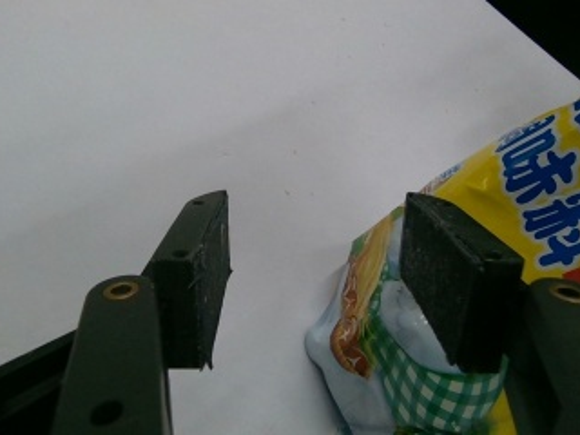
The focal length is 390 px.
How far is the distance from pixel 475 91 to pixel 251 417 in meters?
0.380

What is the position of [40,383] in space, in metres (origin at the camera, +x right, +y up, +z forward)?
(-0.042, -0.028, 0.065)

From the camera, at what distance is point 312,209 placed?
0.805 ft

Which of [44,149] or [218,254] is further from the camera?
[44,149]

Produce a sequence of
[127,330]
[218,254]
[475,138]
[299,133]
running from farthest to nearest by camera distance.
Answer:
[475,138] → [299,133] → [218,254] → [127,330]

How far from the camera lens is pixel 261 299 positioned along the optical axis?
0.661ft

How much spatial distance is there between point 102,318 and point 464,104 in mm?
397

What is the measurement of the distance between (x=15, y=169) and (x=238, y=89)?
0.484ft

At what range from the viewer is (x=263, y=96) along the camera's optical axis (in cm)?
28.1

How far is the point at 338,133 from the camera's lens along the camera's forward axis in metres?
0.291

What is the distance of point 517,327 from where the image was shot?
0.241 feet

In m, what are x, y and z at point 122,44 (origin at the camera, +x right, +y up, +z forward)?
(-0.111, 0.115, 0.256)

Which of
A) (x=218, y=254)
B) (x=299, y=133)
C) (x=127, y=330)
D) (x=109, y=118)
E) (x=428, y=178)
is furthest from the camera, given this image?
(x=428, y=178)

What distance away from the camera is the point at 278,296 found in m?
0.206

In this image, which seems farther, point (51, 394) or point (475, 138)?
point (475, 138)

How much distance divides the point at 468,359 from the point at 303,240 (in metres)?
0.153

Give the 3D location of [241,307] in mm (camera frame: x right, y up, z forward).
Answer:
(-24, -45, 196)

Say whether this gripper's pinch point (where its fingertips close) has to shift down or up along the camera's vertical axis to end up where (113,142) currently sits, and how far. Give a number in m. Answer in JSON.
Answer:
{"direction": "up", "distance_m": 0.049}

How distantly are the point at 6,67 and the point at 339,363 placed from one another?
0.237 meters

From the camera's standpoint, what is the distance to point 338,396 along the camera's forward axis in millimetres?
173

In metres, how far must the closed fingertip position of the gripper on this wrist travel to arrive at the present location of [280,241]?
0.111

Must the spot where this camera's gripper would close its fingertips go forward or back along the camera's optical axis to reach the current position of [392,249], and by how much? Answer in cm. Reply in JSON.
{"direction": "forward", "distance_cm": 4.8}

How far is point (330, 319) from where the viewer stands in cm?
19.1

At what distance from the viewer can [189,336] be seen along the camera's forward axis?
0.258 ft

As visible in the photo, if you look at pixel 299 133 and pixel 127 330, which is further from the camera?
pixel 299 133

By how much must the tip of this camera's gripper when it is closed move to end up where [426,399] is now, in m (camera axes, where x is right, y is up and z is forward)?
(0.041, -0.055, 0.021)

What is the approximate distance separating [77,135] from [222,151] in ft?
0.264
